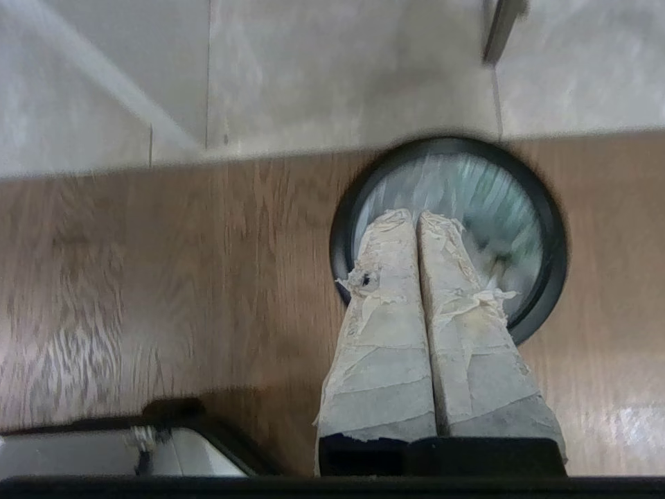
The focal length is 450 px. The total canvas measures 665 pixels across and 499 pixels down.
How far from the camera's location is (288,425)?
695 mm

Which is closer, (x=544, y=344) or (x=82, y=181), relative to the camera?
(x=544, y=344)

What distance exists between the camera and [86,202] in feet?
2.680

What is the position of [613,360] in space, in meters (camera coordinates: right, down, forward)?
(0.428, 0.170, 0.640)

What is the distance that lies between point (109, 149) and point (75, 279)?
23.4cm

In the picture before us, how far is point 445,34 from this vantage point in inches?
30.62

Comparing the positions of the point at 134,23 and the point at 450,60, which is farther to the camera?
the point at 450,60

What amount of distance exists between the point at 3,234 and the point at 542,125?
944 mm

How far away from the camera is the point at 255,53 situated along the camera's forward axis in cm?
82.3

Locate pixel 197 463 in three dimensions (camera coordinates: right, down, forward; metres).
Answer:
(-0.140, 0.224, 0.481)

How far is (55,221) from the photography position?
0.818 metres

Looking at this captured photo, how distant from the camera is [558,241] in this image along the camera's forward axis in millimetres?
362

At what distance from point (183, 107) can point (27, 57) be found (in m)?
0.410

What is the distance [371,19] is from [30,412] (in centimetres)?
87.4

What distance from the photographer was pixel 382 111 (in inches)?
30.14

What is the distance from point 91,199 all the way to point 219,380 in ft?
1.275

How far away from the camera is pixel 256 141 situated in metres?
0.790

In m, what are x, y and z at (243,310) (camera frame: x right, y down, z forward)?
(-0.141, 0.098, 0.738)

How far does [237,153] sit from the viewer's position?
0.791m

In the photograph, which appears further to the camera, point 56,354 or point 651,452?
point 56,354

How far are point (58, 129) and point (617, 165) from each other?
976 mm
